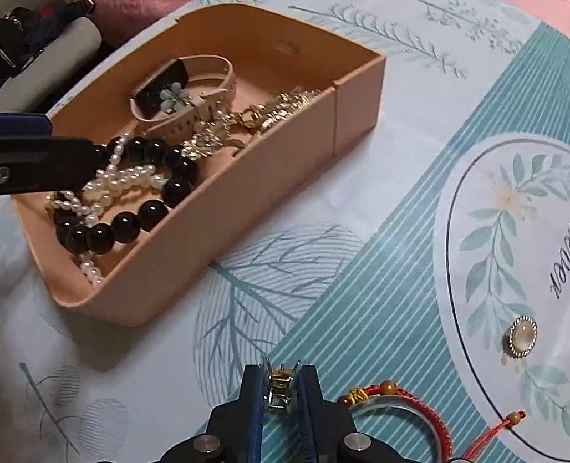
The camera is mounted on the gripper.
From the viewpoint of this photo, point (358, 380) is 13 cm away.
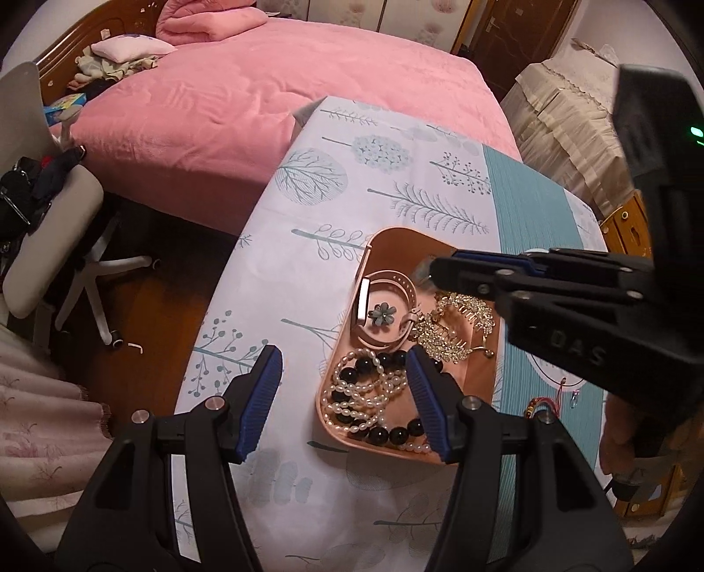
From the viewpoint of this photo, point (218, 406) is 7 cm away.
